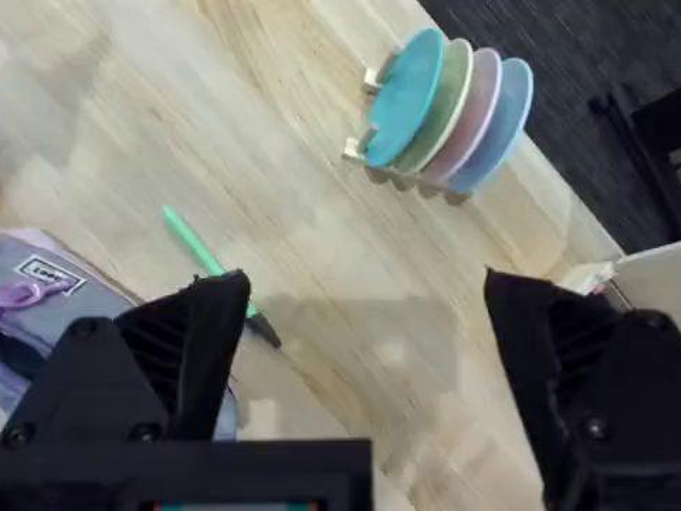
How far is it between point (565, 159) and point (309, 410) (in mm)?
1315

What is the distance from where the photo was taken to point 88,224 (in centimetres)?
42.0

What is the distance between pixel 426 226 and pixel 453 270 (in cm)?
4.7

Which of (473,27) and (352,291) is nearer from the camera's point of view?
(352,291)

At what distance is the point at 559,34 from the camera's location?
1.52 metres

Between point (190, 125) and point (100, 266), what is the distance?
136 millimetres

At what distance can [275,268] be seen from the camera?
44.2cm

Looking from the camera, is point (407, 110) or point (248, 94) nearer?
point (407, 110)

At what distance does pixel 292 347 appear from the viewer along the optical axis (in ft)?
1.43

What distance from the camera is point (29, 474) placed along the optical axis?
10.5 centimetres

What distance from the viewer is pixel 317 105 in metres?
0.46

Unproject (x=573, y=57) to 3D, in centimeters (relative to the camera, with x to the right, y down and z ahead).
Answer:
(70.0, -59.5, 151.9)

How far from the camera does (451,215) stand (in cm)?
47.5

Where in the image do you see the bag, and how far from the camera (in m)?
[19, 307], 0.321 m

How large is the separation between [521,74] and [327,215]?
0.19 meters

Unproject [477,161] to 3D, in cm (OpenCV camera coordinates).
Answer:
(10.1, -7.0, 37.9)

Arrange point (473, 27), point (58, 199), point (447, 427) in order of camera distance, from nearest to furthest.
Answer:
point (58, 199) → point (447, 427) → point (473, 27)

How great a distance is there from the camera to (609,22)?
5.102ft
